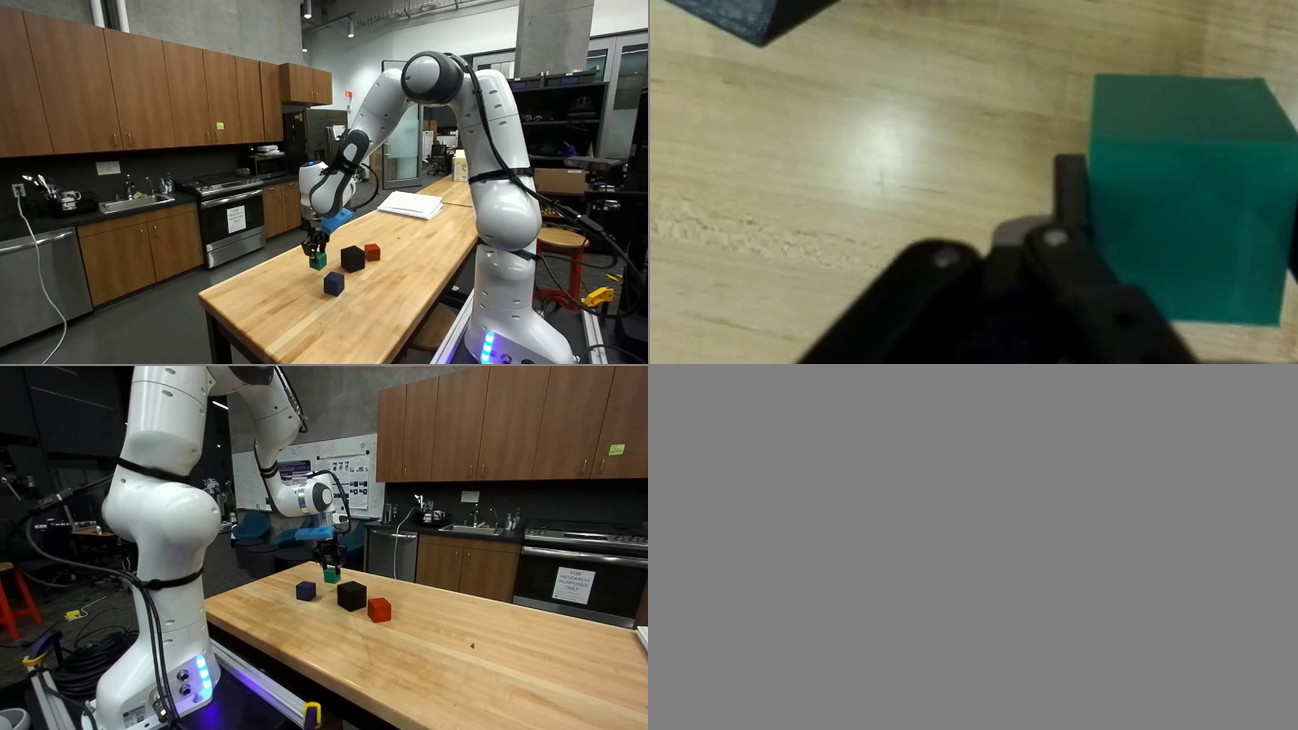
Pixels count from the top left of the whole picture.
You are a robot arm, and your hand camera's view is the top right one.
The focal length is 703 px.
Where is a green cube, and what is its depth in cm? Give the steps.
Pixel: (1197, 220)
Opposite edges: (1089, 194), (1296, 205)
Size in pixels = √((1296 − 1089)² + (205 − 194)²) = 207 px
Real size ≈ 4.3 cm
Depth = focal length × real size / size in pixels = 703 × 4.3 / 207 = 14.6 cm
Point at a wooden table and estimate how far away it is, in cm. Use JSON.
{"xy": [733, 143], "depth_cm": 25.1}
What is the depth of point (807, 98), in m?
0.240
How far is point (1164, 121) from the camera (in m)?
0.157
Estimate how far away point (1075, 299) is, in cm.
9.9
